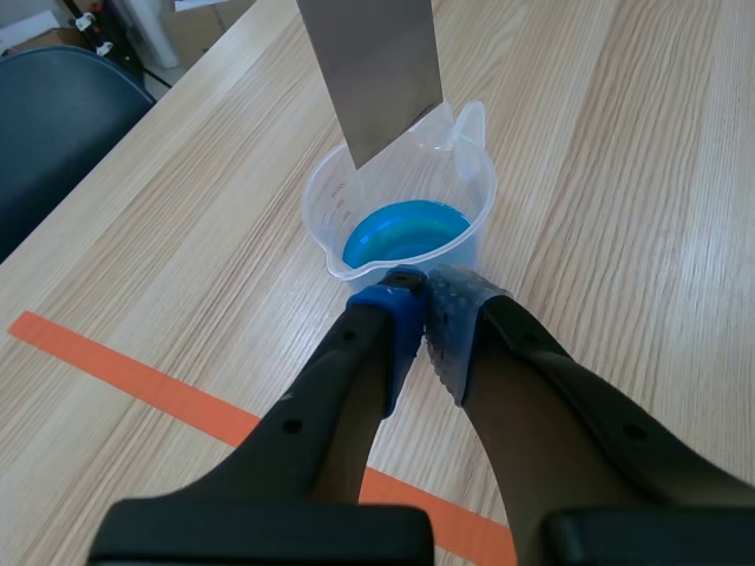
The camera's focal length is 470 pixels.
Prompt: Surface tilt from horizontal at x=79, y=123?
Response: 60°

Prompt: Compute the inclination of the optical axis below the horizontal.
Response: 54°

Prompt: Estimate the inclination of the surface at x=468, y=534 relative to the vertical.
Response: 89°

